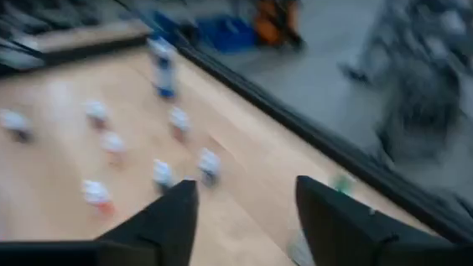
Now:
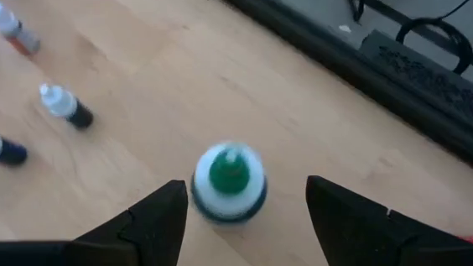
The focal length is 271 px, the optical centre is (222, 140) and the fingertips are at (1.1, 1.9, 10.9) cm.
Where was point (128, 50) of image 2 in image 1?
[240, 150]
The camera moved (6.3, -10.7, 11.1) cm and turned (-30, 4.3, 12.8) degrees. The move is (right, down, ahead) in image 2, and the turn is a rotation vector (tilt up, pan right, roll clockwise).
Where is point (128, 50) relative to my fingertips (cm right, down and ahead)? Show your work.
In image 1: (240, 150)
Lens distortion: small
Without the rotation = (240, 150) rotated by (30, -4.3, -12.8) degrees = (205, -5)
Parallax in x = 205 − 128 = 77 px
Pixels from centre = 205 − 222 = -17 px
Depth = (focal length × move right − pixels from centre × move ahead) ÷ parallax = (271 × 6.3 − (-17) × 11.1) ÷ 77 = (1707.3 − (-188.7)) ÷ 77 = 1896 ÷ 77 = 24.6 cm
Right of the camera = (x − centre x) × depth ÷ focal length = (128 − 222) × 24.6 ÷ 271 = -8.5 cm
Down from the camera = (y − centre y) × depth ÷ focal length = (50 − 140) × 24.6 ÷ 271 = -8.2 cm
Offset = (right, down, depth) − fingertips = (-8.5, -8.2, 24.6) − (1.1, 1.9, 10.9) = (-9.6, -10.1, 13.7) cm
Between the fingers? no
